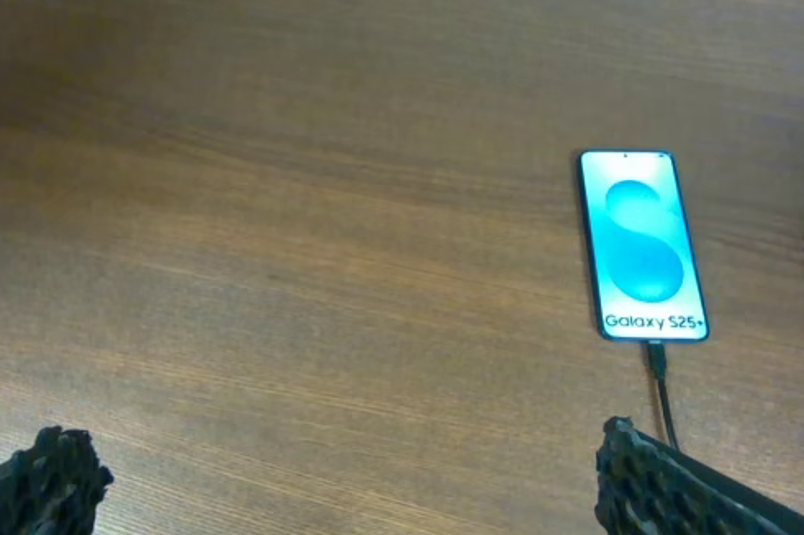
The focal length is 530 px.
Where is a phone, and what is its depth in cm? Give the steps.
Position in the image: (641, 251)
Edges: (589, 253), (690, 239)
Apparent span = √((690 - 589)² + (253 - 239)²) = 102 px
Physical span ≈ 7.9 cm
Distance = focal length · physical span / apparent span = 530 · 7.9 / 102 = 41.0 cm
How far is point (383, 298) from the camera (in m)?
0.396
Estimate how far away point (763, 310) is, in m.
0.386
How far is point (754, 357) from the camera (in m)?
0.373
